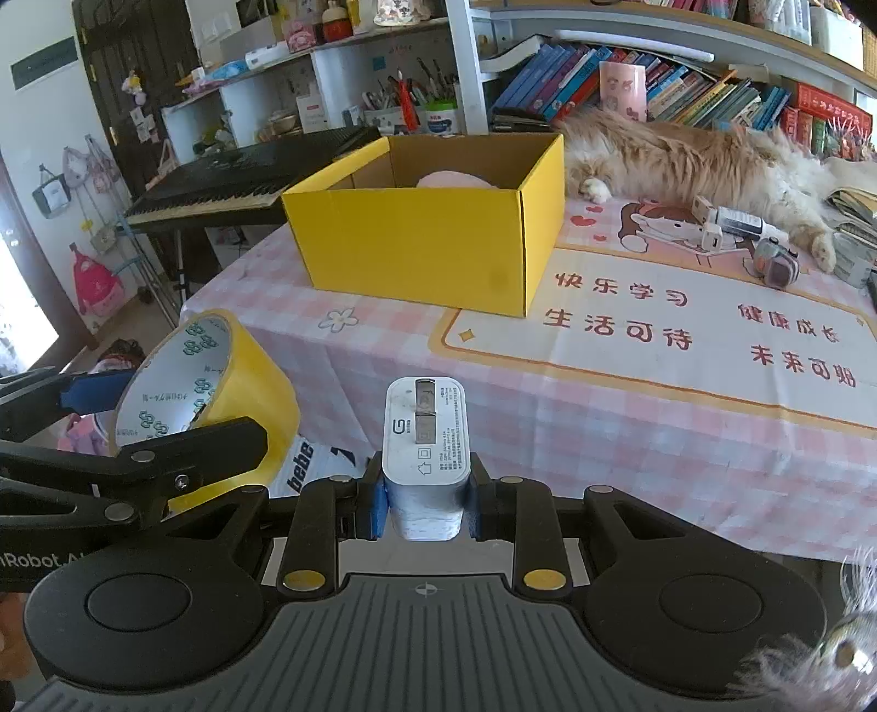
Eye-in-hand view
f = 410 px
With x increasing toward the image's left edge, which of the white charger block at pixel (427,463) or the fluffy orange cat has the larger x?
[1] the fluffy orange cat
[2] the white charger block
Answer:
[2] the white charger block
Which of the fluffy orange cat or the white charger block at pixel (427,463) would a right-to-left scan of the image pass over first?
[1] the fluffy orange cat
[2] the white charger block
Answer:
[1] the fluffy orange cat
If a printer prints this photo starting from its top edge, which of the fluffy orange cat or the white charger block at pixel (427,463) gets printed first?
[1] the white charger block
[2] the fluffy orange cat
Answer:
[2] the fluffy orange cat
